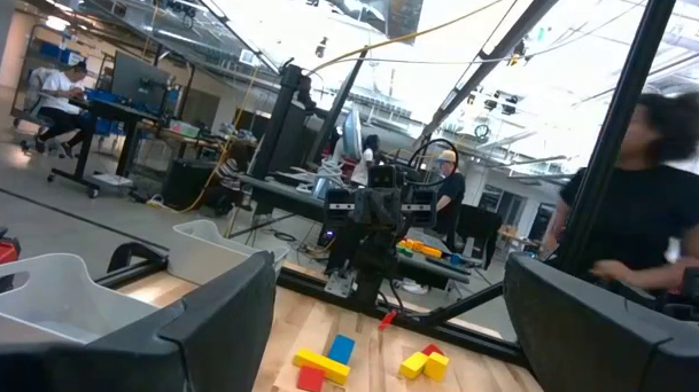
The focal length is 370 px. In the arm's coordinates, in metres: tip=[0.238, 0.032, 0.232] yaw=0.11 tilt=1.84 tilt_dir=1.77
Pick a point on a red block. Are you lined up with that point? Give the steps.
Red block: pixel (310, 383)
Spot straight below the gripper: below the image
Gap right in the image ≈ 0.005 m
Gap up in the image ≈ 0.334 m
Image right, in the arm's axes = (cos(yaw), sin(yaw)) = (cos(0.11), sin(0.11)) = (0.994, 0.110)
Image up, in the arm's axes = (-sin(yaw), cos(yaw)) = (-0.110, 0.994)
Move = gap right · image right + gap up · image up = 0.005 · (0.994, 0.110) + 0.334 · (-0.110, 0.994) = (-0.032, 0.333) m
New position = tip + move = (0.238, 0.032) + (-0.032, 0.333) = (0.206, 0.365) m
Length of the move = √((-0.032)² + 0.333²) = 0.335 m
Lined up (within 0.02 m)? 0.335 ≥ 0.02, so no
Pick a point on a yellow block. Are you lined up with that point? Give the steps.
Yellow block: pixel (310, 359)
Spot straight below the gripper: below the image
Gap right in the image ≈ -0.003 m
Gap up in the image ≈ 0.375 m
Image right, in the arm's axes = (cos(yaw), sin(yaw)) = (cos(0.11), sin(0.11)) = (0.994, 0.110)
Image up, in the arm's axes = (-sin(yaw), cos(yaw)) = (-0.110, 0.994)
Move = gap right · image right + gap up · image up = -0.003 · (0.994, 0.110) + 0.375 · (-0.110, 0.994) = (-0.044, 0.372) m
New position = tip + move = (0.238, 0.032) + (-0.044, 0.372) = (0.194, 0.404) m
Length of the move = √((-0.044)² + 0.372²) = 0.375 m
Lined up (within 0.02 m)? 0.375 ≥ 0.02, so no
